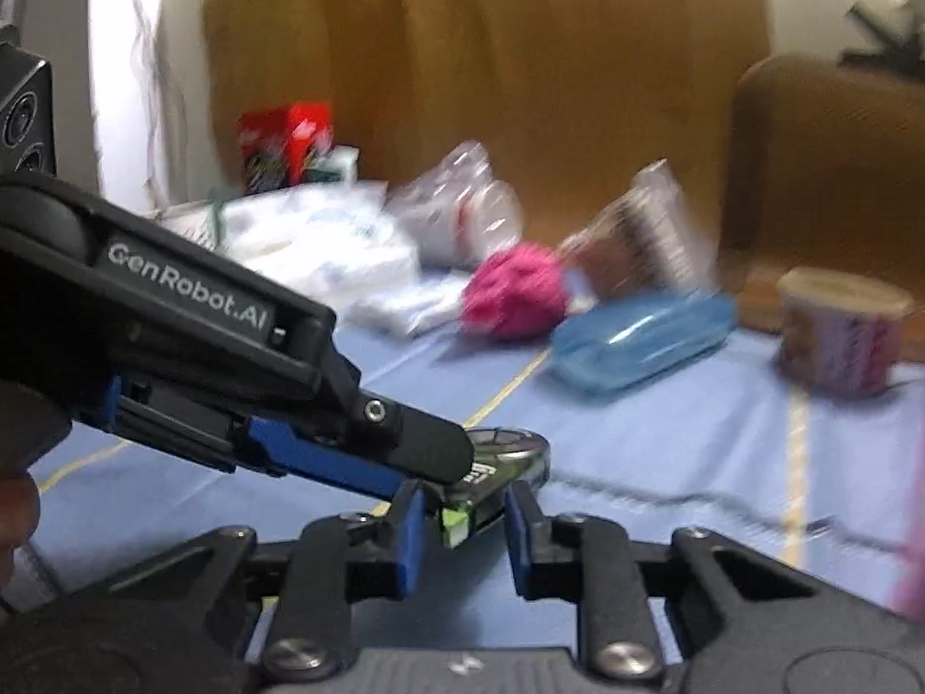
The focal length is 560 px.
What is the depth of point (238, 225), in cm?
37.7
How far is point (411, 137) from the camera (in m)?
0.59
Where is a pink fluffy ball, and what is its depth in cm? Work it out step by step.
Location: (515, 297)
Endpoints: (465, 291), (566, 291)
Size in pixels = 566 - 465 = 101 px
Real size ≈ 6.0 cm
Depth = focal length × real size / size in pixels = 560 × 6.0 / 101 = 33.3 cm
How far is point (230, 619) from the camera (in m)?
0.07
